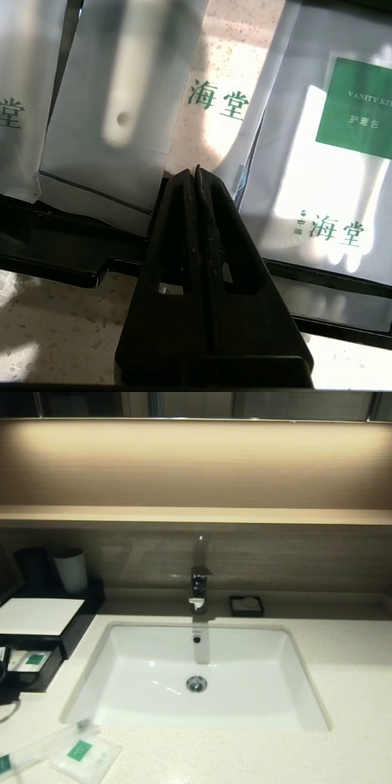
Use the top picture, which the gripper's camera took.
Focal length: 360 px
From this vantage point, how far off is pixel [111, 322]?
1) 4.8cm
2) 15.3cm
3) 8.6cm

2) 15.3cm

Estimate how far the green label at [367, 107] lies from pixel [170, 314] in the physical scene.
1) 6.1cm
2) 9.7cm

2) 9.7cm

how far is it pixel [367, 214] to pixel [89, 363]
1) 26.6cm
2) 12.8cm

2) 12.8cm

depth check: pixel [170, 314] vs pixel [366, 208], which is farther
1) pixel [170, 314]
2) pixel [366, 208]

2) pixel [366, 208]

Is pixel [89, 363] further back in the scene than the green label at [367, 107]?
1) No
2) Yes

2) Yes

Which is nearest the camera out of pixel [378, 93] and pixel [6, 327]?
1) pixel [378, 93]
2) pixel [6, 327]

1) pixel [378, 93]

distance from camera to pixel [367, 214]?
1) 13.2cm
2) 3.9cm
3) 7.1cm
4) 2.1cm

1) 13.2cm

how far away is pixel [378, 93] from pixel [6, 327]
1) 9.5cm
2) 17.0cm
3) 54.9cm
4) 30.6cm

2) 17.0cm

